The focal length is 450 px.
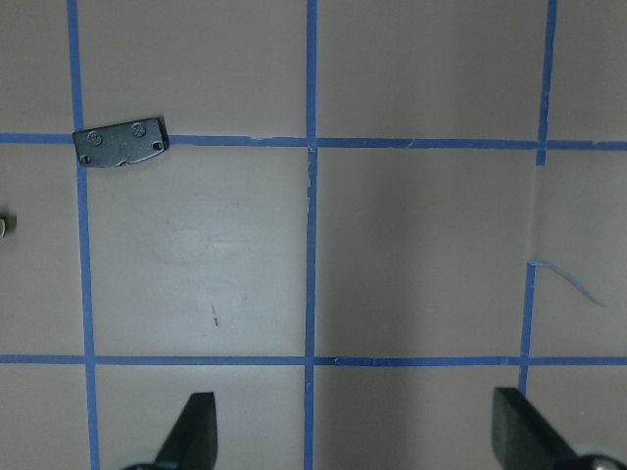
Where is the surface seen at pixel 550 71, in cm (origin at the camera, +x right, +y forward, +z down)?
(24.2, 46.8, -17.0)

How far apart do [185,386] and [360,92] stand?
14.54 inches

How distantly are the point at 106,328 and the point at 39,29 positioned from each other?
31.4cm

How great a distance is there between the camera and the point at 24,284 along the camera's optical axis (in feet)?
1.59

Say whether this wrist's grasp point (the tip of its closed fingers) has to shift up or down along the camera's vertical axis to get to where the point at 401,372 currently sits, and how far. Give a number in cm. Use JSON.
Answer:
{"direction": "down", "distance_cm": 9.4}

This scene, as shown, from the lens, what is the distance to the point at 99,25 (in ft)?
1.49

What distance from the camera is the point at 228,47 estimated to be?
0.46 m

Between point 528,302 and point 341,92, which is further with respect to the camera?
point 528,302

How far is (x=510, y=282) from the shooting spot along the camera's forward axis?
497 millimetres

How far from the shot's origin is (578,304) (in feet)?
1.65

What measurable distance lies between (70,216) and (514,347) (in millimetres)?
502

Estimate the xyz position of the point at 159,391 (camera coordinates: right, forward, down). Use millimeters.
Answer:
(-174, 505, 172)

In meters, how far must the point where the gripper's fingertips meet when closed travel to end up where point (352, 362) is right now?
0.35

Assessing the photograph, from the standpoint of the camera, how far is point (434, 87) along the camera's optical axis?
18.42 inches

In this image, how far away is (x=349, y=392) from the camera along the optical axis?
50.9 centimetres

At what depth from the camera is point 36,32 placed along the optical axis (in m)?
0.45

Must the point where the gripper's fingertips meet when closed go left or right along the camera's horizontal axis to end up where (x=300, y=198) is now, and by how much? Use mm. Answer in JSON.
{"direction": "left", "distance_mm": 29}

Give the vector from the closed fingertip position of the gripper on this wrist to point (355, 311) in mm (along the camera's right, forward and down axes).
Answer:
(30, 337, 25)

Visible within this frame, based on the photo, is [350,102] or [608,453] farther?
[608,453]

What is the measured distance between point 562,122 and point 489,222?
0.419 ft

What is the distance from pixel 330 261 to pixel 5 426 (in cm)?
40.9

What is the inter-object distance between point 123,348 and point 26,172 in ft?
0.69

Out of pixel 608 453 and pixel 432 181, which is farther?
pixel 608 453

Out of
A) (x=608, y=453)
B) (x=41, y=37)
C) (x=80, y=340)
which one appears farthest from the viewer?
(x=608, y=453)

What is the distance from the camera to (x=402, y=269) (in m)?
0.49

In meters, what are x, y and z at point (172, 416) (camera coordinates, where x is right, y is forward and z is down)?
(-0.160, 0.509, 0.202)

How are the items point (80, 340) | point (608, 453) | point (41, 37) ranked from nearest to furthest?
point (41, 37)
point (80, 340)
point (608, 453)
